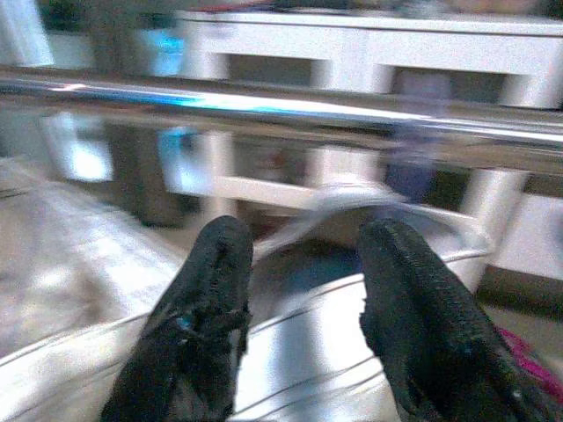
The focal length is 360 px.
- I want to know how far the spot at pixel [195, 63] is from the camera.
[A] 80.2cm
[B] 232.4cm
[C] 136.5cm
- [A] 80.2cm
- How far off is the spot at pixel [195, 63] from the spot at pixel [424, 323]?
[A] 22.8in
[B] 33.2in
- [B] 33.2in
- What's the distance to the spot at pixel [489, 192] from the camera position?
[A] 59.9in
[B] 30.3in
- [B] 30.3in
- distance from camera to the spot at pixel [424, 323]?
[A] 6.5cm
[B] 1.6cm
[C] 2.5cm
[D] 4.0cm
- [A] 6.5cm
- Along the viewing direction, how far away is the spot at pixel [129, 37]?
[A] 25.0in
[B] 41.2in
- [B] 41.2in
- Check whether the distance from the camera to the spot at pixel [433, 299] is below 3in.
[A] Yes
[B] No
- [A] Yes
